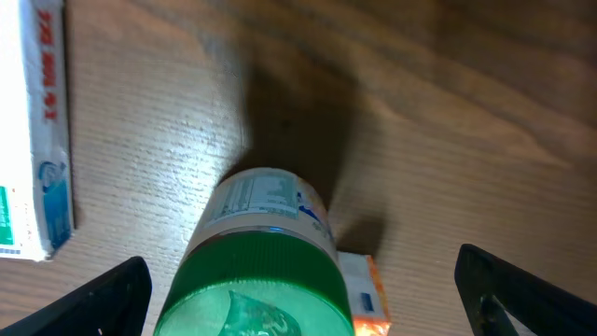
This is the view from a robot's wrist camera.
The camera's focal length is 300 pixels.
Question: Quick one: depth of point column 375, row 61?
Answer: 0.144 meters

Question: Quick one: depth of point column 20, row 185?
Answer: 0.134 meters

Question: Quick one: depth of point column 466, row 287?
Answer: 0.091 meters

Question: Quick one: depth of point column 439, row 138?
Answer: 0.160 meters

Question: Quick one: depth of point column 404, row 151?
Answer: 0.162 meters

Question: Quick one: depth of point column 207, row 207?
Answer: 0.143 meters

